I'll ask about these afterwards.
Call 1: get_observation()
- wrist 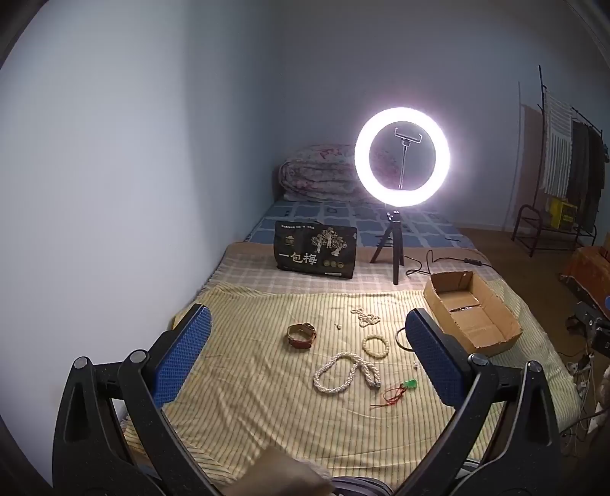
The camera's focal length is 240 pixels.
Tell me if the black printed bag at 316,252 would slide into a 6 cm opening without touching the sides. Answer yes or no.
no
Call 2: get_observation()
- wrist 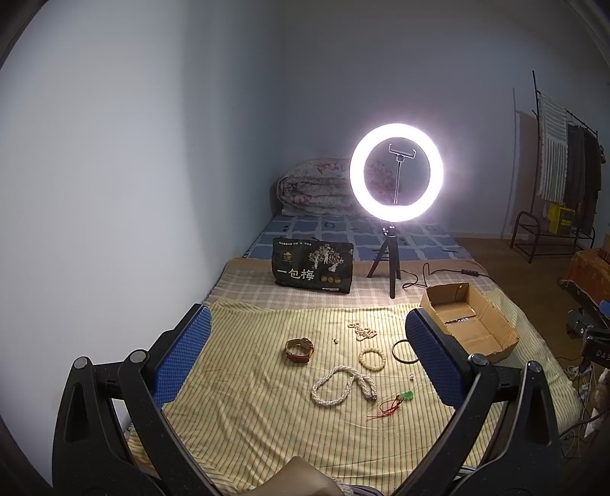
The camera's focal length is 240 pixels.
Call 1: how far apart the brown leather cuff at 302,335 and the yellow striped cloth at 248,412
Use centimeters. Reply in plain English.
A string stretched from the brown leather cuff at 302,335 to the yellow striped cloth at 248,412 would measure 20.5 cm.
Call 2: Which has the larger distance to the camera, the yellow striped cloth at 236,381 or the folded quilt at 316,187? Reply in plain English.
Comparing how far the yellow striped cloth at 236,381 and the folded quilt at 316,187 are from the camera, the farther is the folded quilt.
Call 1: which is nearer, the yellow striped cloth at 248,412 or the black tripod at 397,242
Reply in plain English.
Of the black tripod at 397,242 and the yellow striped cloth at 248,412, the one nearer the lens is the yellow striped cloth.
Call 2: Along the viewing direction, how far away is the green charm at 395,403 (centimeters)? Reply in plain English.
The distance from the camera to the green charm at 395,403 comes out to 32.6 cm.
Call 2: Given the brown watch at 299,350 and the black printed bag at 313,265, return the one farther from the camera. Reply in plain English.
Between the brown watch at 299,350 and the black printed bag at 313,265, the greater distance from the camera belongs to the black printed bag.
